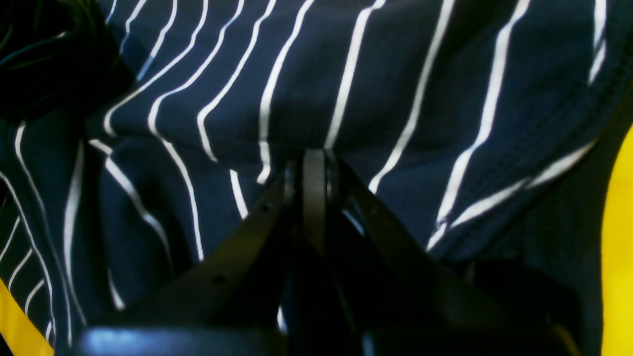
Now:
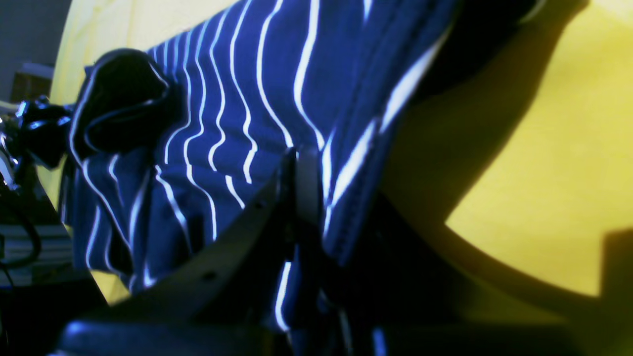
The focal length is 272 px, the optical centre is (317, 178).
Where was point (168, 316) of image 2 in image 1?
on the gripper
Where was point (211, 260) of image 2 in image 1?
on the gripper
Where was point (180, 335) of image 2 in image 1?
on the gripper
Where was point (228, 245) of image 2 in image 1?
on the gripper
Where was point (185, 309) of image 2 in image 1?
on the gripper
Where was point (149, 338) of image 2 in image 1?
on the gripper
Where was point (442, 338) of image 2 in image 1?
on the gripper
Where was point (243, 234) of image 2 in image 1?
on the gripper
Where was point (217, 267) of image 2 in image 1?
on the gripper
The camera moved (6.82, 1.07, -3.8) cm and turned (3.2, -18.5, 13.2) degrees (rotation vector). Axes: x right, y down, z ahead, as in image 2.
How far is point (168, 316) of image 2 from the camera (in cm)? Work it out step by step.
In image 1: it moves with the camera, so can't triangulate
Depth by eye ≈ 4.6 cm
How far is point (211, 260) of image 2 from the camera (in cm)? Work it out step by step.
In image 1: it moves with the camera, so can't triangulate
Depth by eye ≈ 6.1 cm
